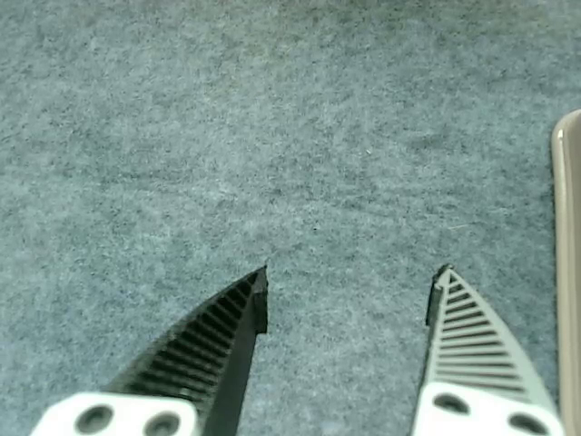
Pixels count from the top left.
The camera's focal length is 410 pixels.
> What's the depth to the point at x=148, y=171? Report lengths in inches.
7.7 inches
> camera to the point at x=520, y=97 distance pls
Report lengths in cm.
18.4 centimeters
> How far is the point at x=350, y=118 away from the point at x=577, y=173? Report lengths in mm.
94 millimeters
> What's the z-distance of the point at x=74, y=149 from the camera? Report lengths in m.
0.205 meters
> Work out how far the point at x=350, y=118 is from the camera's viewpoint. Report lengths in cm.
19.1 centimeters
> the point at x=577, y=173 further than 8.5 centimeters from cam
yes
